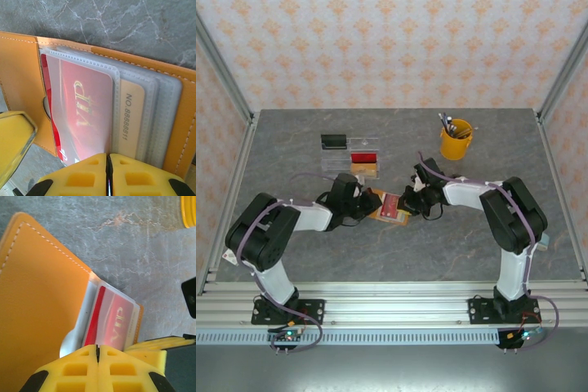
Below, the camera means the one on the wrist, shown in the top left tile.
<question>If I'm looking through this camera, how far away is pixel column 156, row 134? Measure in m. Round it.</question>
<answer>0.07</answer>
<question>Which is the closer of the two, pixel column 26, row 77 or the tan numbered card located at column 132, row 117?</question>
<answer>tan numbered card located at column 132, row 117</answer>
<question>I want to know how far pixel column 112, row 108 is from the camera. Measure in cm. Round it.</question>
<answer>8</answer>
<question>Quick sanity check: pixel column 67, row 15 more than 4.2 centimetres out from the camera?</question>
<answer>yes</answer>
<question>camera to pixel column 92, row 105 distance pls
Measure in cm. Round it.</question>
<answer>9</answer>
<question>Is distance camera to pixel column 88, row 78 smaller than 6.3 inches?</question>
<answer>yes</answer>
